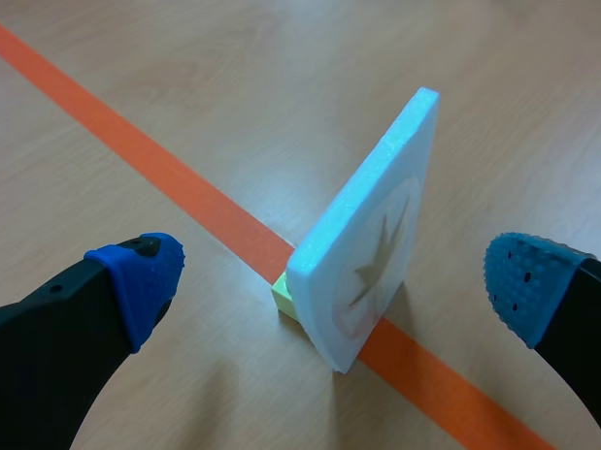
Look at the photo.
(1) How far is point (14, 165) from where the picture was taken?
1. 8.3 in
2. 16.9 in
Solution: 1
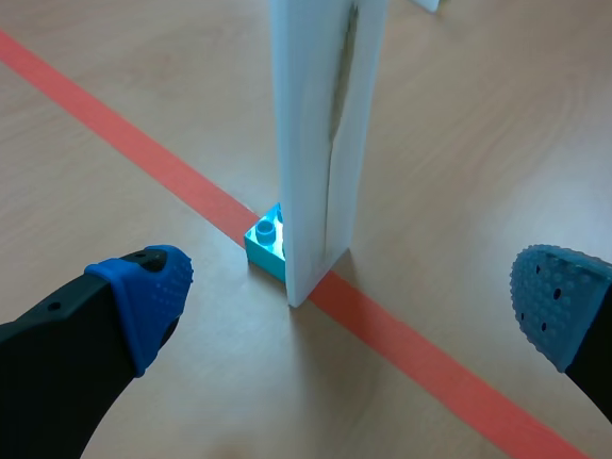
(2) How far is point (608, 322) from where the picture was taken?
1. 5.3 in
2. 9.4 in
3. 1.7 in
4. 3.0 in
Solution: 4
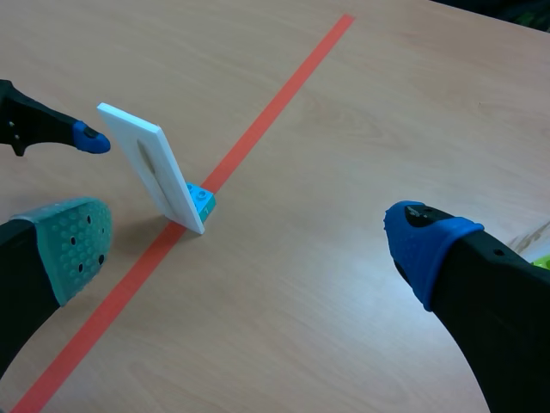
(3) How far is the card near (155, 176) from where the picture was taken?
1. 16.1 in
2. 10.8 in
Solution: 2
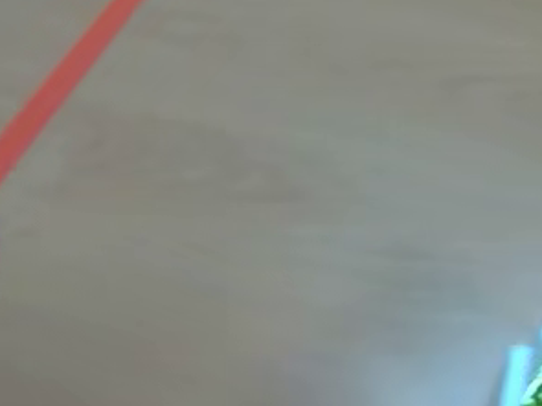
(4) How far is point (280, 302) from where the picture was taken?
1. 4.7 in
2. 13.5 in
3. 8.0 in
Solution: 2
